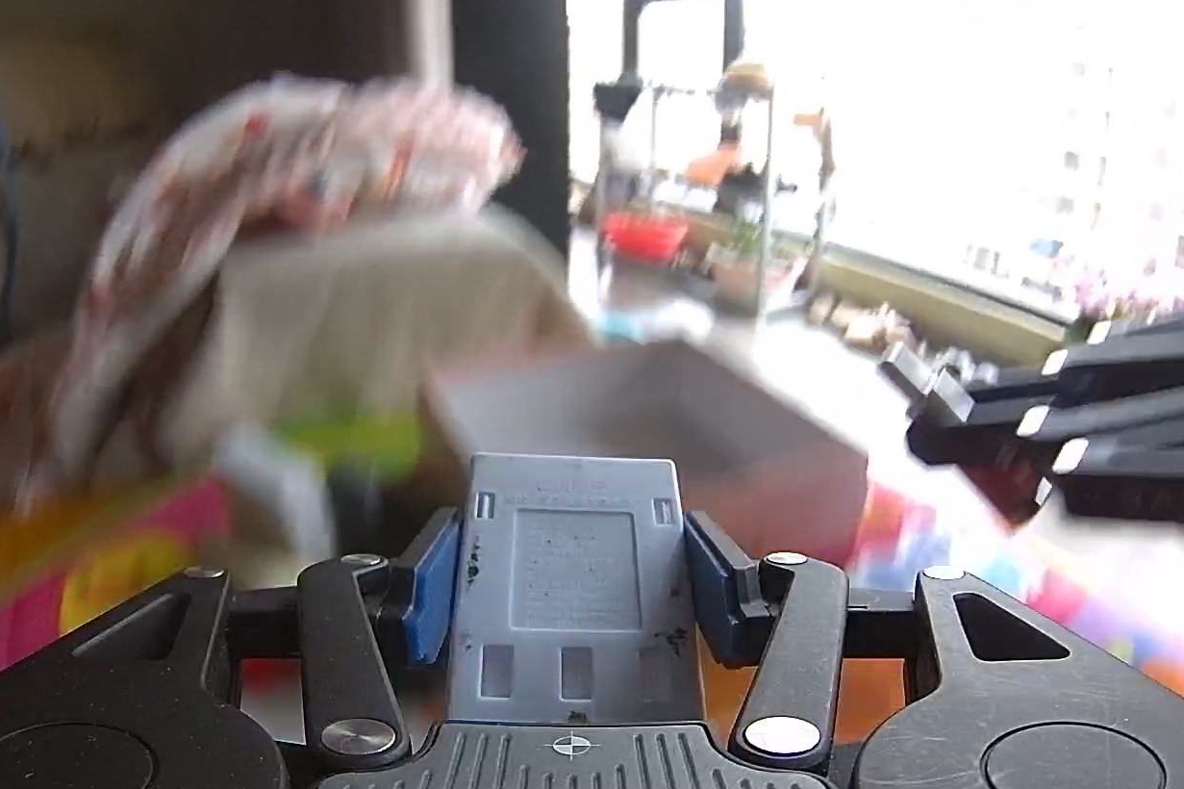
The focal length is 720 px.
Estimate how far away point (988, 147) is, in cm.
202.2
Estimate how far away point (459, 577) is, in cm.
11.9
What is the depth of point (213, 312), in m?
0.449
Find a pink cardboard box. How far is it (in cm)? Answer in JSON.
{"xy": [798, 475], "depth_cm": 33.4}
